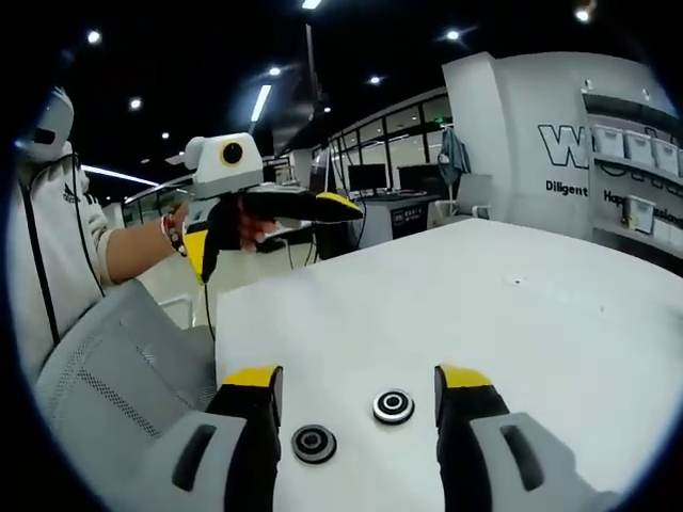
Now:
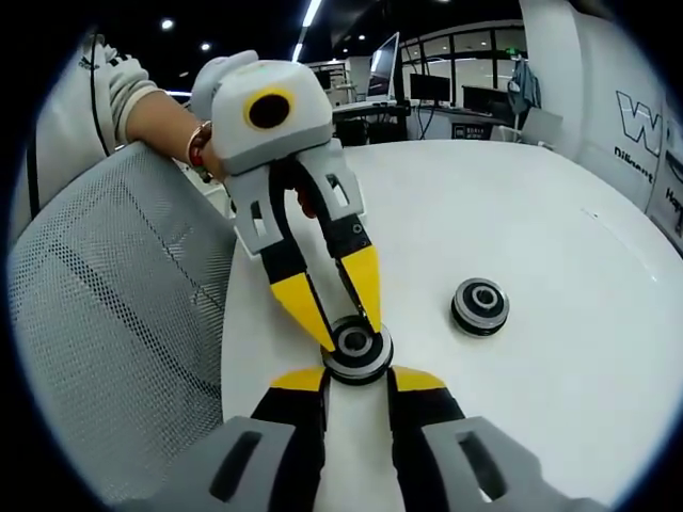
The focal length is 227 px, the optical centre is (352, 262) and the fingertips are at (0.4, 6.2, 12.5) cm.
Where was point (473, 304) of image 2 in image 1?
[385, 408]
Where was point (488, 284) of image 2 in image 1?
[396, 392]
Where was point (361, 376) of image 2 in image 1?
[316, 458]
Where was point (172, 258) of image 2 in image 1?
[172, 388]
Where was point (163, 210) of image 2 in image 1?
[157, 349]
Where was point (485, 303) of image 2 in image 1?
[393, 406]
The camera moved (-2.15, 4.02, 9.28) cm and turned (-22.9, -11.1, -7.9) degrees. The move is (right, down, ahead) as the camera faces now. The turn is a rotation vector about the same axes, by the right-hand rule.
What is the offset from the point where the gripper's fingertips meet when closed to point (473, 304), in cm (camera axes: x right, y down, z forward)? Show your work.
In image 1: (385, 408)
Lens distortion: too large to triangulate
Depth by eye ~ 13.1 cm
Right of the camera ~ 7.8 cm
Down from the camera ~ 2.7 cm
From the fingertips = (right, down, depth) - fingertips = (7.8, 2.7, 13.1) - (0.4, 6.2, 12.5) = (7.4, -3.5, 0.6) cm
Would closing now pinch that exact spot? no
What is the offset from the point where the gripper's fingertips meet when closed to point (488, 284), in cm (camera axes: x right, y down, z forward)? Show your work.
In image 1: (396, 392)
Lens distortion: too large to triangulate
Depth by eye ~ 14.2 cm
Right of the camera ~ 9.8 cm
Down from the camera ~ 1.6 cm
From the fingertips = (right, down, depth) - fingertips = (9.8, 1.6, 14.2) - (0.4, 6.2, 12.5) = (9.4, -4.6, 1.7) cm
Would closing now pinch that exact spot? no
